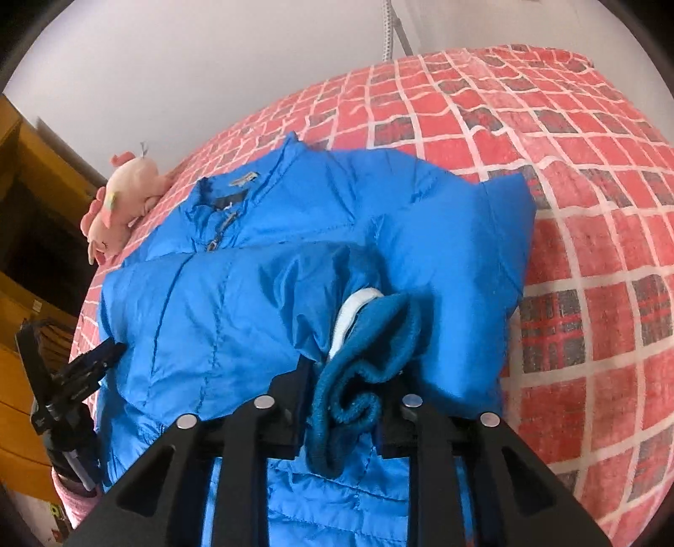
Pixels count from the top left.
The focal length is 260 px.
**depth of point (x=392, y=488)
Answer in m. Answer in a sentence.**
I'd say 0.088 m.

**Quick one: depth of point (x=369, y=272)? Answer in m. Answer in a sentence.**
I'd estimate 0.108 m.

**What's nearer the camera in this picture, point (x=538, y=264) or point (x=247, y=118)? Answer in a sentence.**
Point (x=538, y=264) is closer.

